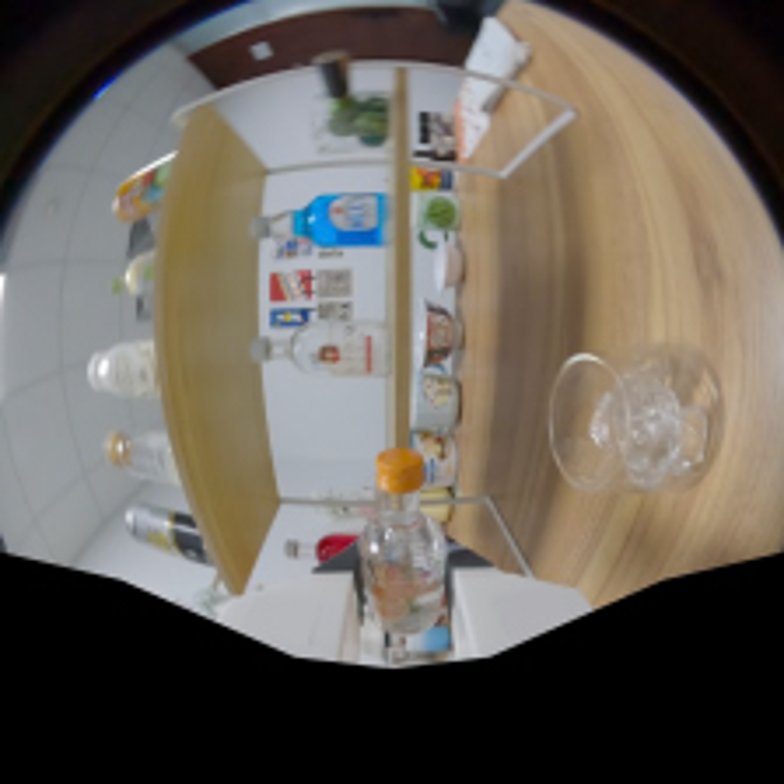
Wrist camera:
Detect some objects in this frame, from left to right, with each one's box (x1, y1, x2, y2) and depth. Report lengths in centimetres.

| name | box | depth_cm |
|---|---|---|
| clear glass bottle | [105, 430, 182, 486] | 21.2 |
| clear glass bottle | [252, 318, 392, 378] | 18.9 |
| blue liquor bottle | [259, 192, 388, 248] | 16.8 |
| red bottle | [284, 532, 357, 564] | 24.4 |
| small food cup | [410, 368, 458, 434] | 60.0 |
| small food cup | [410, 430, 458, 490] | 62.5 |
| small food cup | [413, 298, 462, 368] | 56.0 |
| small food cup | [420, 486, 452, 525] | 66.5 |
| small food cup | [434, 242, 466, 290] | 54.9 |

